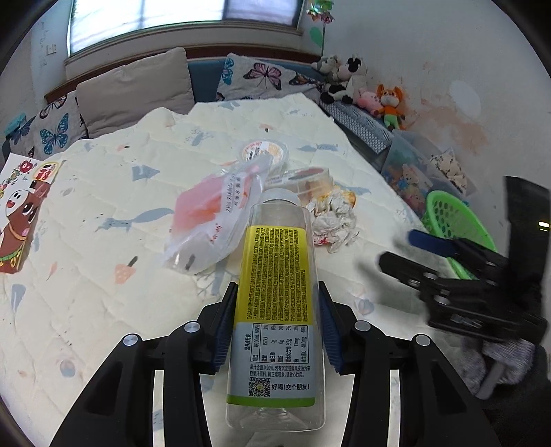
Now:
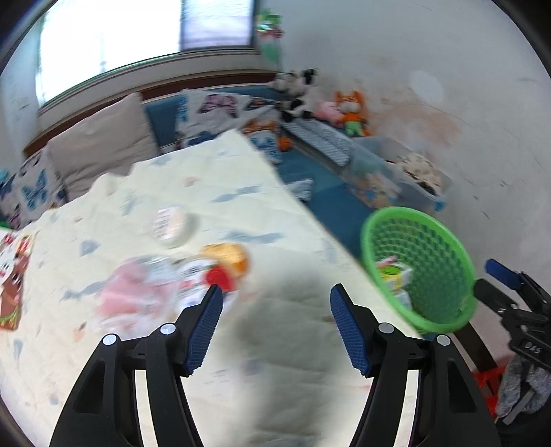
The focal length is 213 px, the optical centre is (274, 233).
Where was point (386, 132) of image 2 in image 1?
[421, 131]
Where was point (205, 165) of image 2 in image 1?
[278, 117]
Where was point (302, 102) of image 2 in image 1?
[344, 88]
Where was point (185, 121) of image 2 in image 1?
[228, 84]
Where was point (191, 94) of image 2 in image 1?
[237, 59]
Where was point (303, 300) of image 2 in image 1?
[397, 248]
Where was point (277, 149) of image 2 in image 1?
hidden
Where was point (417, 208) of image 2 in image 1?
hidden
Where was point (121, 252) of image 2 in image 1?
[194, 179]
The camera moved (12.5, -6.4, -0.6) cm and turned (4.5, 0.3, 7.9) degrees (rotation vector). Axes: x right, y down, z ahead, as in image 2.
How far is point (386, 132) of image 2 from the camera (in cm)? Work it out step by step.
Same point in image 1: (421, 131)
Lens distortion: too large to triangulate
Depth ≈ 87.9 cm
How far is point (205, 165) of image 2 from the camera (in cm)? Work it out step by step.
Same point in image 1: (278, 117)
Lens distortion: too large to triangulate
Depth ≈ 42.8 cm
